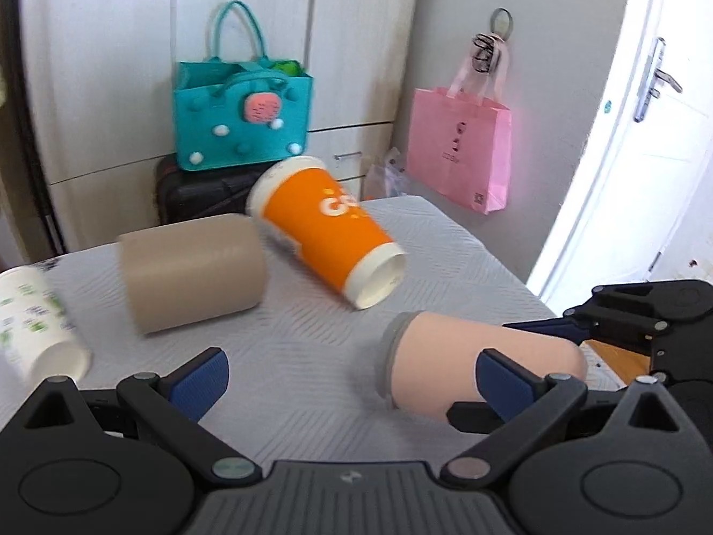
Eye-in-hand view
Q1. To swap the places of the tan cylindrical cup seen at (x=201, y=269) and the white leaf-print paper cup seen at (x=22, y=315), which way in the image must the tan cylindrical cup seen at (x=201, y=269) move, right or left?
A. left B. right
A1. A.

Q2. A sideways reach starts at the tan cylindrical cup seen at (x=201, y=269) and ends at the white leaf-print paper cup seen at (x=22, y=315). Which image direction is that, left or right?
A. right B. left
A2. B.

